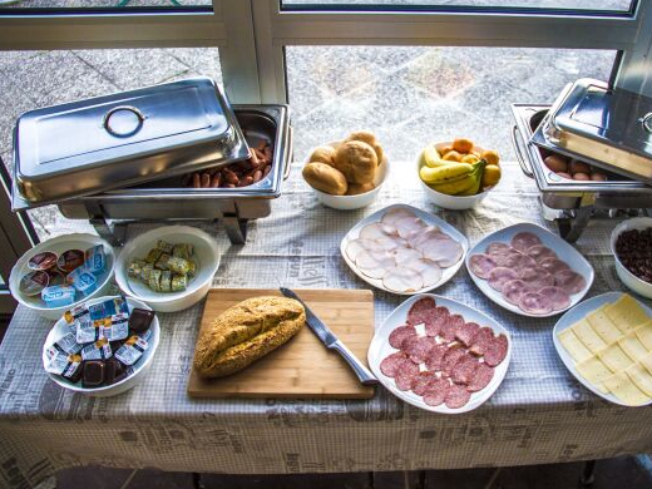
Q1. Measure longest side of the stainless steel chafing dish at pixel (168, 162).
A1. about 0.56 m

Q2. Can you estimate how wide the white ceramic plate at pixel (400, 320) actually is?
A2. about 0.27 m

Q3. how long is the plate of sliced turkey at pixel (404, 250)
A3. about 0.27 m

